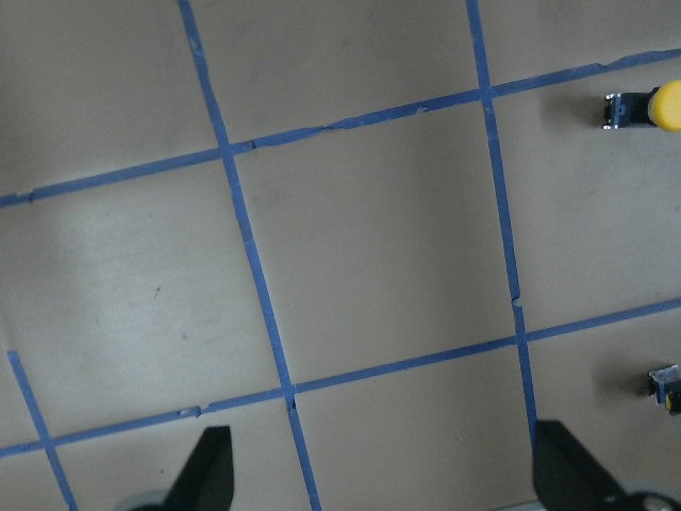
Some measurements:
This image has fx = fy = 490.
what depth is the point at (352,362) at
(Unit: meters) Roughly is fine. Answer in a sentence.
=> The depth of the point at (352,362) is 0.49 meters.
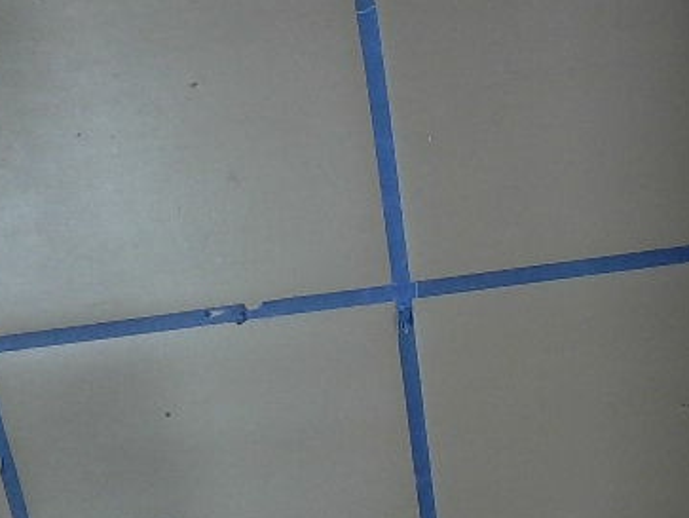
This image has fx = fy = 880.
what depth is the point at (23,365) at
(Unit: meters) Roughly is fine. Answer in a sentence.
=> The depth of the point at (23,365) is 0.51 meters.
